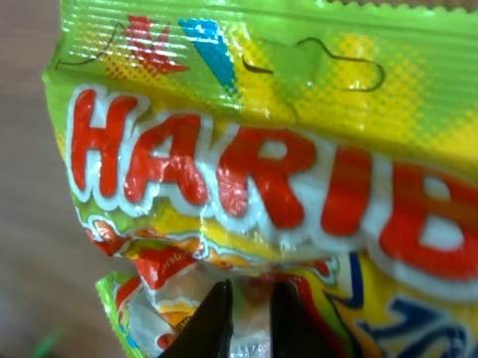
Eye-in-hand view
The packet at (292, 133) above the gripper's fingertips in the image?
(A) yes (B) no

A

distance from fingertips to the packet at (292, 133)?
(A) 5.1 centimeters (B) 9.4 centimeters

A

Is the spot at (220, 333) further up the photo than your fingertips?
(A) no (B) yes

A

